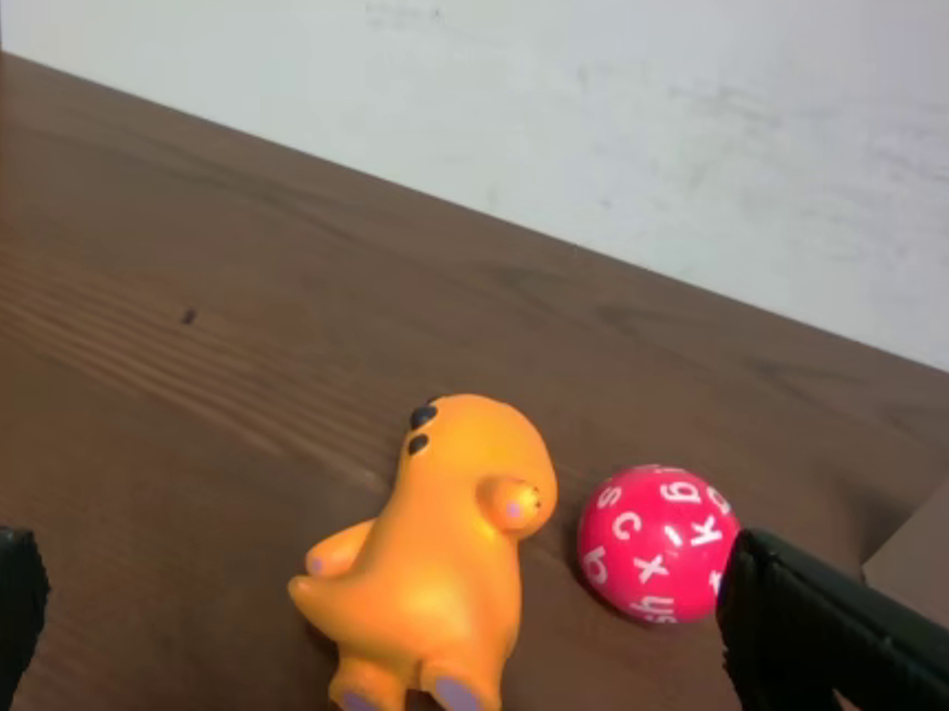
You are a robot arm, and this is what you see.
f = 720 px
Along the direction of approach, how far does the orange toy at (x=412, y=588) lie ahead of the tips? Around 9 centimeters to go.
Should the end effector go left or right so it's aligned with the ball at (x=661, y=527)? Right, judging by the image.
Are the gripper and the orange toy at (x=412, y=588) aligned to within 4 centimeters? no
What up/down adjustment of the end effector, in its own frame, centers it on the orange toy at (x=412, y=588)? It's 10 centimeters down in the gripper's frame.
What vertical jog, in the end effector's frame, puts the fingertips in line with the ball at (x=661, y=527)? Go 13 centimeters down.
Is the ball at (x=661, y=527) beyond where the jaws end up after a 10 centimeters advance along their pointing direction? yes
